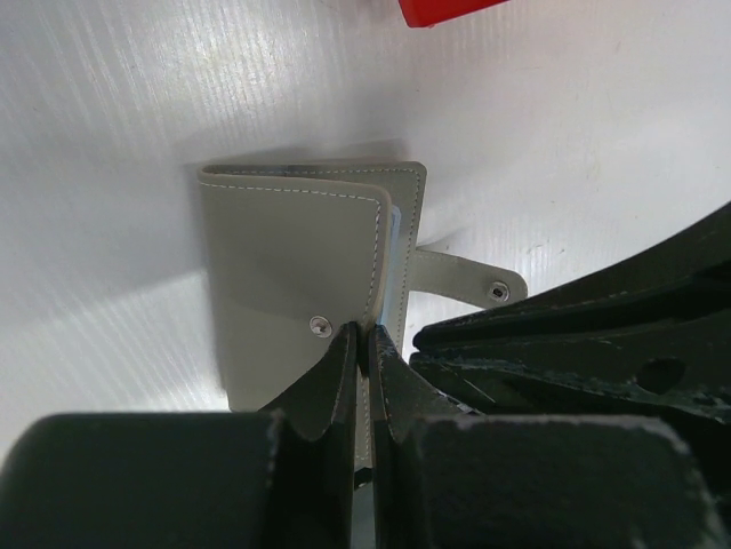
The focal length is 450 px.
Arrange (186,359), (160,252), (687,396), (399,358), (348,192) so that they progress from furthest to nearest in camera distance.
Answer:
(186,359)
(160,252)
(348,192)
(399,358)
(687,396)

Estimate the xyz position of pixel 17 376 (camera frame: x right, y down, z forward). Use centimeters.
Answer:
(-12.6, 3.3, 16.2)

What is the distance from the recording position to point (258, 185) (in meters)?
0.144

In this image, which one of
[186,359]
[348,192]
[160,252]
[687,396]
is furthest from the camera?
[186,359]

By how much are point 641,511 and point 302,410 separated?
59 mm

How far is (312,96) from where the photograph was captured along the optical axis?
16.0cm

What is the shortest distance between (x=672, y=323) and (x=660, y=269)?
0.54 inches

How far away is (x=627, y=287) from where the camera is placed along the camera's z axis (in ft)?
0.343

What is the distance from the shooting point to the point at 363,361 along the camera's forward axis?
0.141 meters

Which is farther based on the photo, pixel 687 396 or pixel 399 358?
pixel 399 358

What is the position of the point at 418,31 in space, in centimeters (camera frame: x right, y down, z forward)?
(2.1, -9.4, 16.5)

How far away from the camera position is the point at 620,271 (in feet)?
0.358

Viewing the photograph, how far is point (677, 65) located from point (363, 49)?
0.187 meters

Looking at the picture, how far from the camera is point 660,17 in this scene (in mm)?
214

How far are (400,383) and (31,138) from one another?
0.422 feet

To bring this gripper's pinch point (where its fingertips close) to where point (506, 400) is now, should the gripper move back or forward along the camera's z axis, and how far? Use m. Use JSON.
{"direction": "back", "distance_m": 0.029}

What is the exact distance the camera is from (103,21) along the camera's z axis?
125 millimetres

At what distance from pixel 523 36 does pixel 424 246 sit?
9.9 cm

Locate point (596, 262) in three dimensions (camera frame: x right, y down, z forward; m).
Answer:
(0.148, -0.014, 0.282)

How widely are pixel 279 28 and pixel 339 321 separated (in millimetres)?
98

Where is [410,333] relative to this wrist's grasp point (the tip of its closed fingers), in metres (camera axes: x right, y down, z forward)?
(0.027, 0.009, 0.092)

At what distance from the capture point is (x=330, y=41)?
154mm

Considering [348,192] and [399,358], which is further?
[348,192]

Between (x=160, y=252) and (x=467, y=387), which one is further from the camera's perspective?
(x=160, y=252)

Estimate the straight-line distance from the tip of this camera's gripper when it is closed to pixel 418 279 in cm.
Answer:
7.4

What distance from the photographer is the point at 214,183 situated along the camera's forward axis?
0.151 metres

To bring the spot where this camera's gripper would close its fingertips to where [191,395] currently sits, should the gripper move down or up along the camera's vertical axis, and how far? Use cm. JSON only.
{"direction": "down", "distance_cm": 3.1}
